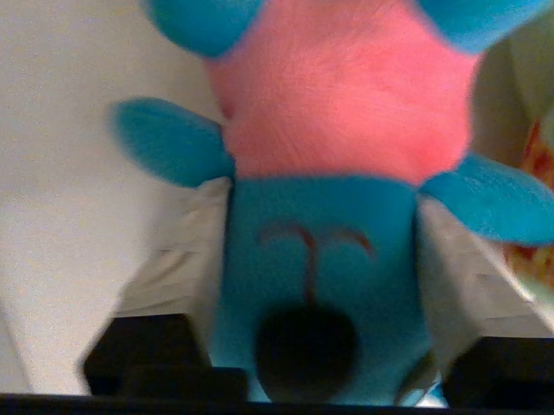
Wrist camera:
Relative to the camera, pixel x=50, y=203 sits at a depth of 10 inches.
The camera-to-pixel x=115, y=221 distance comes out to 10 inches.
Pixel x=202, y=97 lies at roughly 9 inches from the camera.
